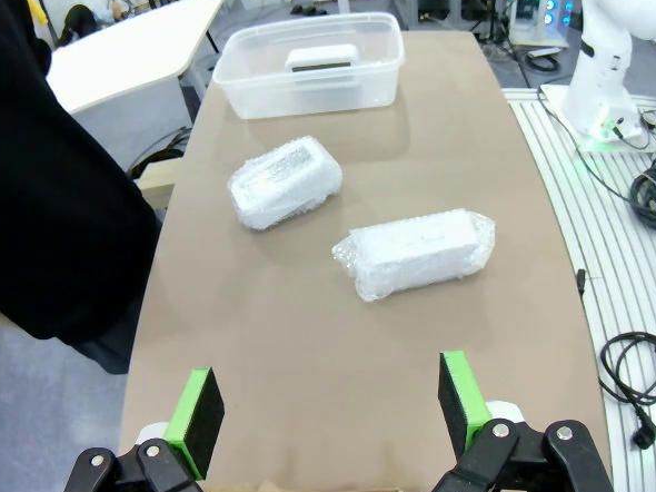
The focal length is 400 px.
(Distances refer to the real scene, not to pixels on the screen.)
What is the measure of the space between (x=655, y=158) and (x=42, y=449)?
2.35 metres

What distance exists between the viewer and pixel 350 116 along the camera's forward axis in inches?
26.98

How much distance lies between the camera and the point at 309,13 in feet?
9.35

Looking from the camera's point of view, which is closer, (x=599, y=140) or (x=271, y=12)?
(x=599, y=140)

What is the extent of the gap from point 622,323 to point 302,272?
0.53 meters

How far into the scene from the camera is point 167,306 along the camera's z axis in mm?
528

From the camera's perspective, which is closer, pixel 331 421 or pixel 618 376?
pixel 331 421

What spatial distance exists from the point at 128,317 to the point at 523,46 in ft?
9.07

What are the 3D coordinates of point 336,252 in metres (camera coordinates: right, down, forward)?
(0.009, 0.007, 0.443)

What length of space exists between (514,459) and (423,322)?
1.280ft

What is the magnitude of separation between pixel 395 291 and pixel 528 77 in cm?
222.1

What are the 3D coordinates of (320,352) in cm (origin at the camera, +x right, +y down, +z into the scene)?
(-0.8, 12.5, 46.5)

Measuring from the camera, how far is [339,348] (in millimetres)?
465

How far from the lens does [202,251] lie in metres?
0.57

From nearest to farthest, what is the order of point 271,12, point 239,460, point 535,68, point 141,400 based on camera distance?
1. point 239,460
2. point 141,400
3. point 535,68
4. point 271,12

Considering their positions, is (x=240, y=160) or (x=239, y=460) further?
(x=240, y=160)

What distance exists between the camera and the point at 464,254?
43.6cm

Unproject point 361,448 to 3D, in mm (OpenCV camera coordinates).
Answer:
(37, 217, 398)

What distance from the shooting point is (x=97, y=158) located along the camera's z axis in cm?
59.5

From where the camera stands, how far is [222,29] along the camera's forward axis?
2.93 meters

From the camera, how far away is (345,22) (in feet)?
2.35

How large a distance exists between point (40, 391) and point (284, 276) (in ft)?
5.56

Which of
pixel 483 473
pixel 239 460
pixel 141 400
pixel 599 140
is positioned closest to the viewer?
pixel 483 473
